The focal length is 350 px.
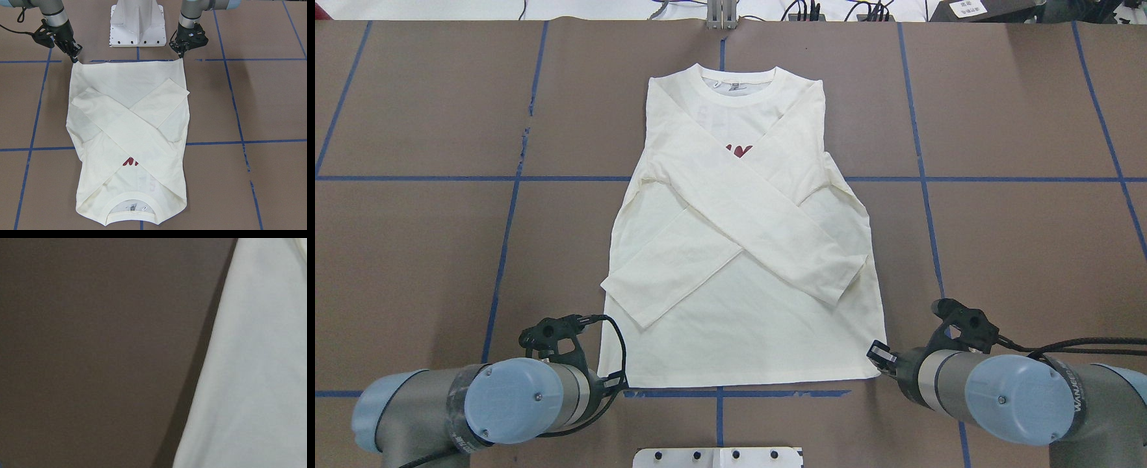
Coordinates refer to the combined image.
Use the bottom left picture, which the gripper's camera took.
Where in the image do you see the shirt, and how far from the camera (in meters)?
[293,409], 0.169 meters

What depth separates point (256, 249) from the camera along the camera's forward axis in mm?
168

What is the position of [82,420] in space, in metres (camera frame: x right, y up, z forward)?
(-0.034, -0.032, 0.165)

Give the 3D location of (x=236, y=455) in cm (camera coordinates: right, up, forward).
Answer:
(4.0, -5.0, 16.9)

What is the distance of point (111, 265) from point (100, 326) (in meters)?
0.030

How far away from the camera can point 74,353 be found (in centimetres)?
16.5

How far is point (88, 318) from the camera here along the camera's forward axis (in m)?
0.166

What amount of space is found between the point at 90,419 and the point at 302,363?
10.6 cm

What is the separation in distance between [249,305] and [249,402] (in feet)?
0.154

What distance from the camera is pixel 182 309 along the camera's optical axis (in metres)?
0.167

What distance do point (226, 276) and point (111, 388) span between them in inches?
3.06

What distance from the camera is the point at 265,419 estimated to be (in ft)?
0.554

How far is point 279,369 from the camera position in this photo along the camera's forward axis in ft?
0.553

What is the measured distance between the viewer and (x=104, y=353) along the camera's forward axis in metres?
0.166

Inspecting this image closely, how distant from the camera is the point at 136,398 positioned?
0.546 feet
